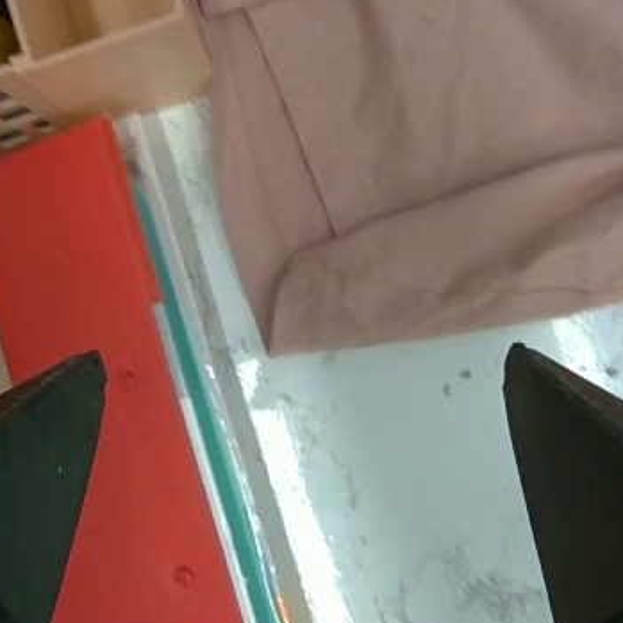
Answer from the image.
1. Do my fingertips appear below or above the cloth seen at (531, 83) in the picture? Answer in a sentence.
In the picture, the fingertips are below the cloth seen at (531, 83).
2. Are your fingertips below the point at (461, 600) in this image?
No.
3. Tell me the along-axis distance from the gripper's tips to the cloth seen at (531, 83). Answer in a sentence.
The forward distance from the fingertips along the approach axis to the cloth seen at (531, 83) is 21.3 centimetres.
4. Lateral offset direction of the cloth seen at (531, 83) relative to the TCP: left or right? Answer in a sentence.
From the hand's current position, the cloth seen at (531, 83) is to the right.
